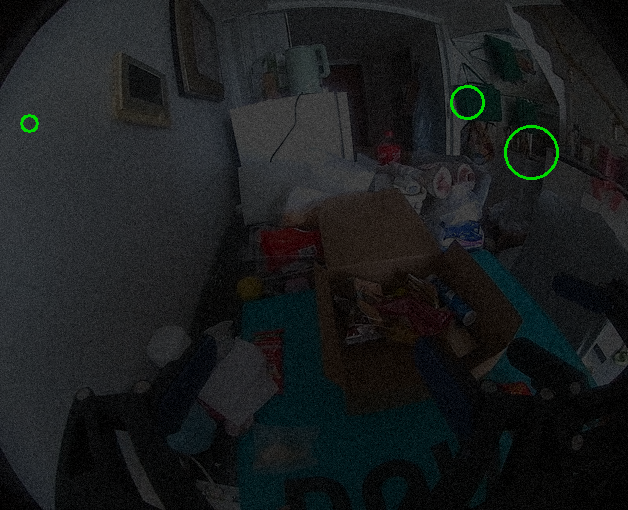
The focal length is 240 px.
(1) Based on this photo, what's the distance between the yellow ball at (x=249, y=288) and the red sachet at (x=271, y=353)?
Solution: about 16 centimetres
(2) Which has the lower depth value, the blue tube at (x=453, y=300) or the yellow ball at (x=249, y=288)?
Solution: the blue tube
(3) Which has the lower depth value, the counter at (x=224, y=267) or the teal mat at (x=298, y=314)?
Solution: the teal mat
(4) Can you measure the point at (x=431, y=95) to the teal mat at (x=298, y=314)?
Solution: about 222 centimetres
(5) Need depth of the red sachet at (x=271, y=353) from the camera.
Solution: about 38 centimetres
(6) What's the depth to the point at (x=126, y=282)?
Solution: about 30 centimetres
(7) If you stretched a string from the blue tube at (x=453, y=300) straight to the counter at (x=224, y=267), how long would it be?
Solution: about 57 centimetres
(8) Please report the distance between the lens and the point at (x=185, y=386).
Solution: about 7 centimetres
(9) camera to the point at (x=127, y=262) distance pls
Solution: about 31 centimetres
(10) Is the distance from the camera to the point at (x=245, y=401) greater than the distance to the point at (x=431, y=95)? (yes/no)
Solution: no
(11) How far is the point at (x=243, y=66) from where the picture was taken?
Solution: about 111 centimetres
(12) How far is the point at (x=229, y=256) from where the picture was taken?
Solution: about 70 centimetres
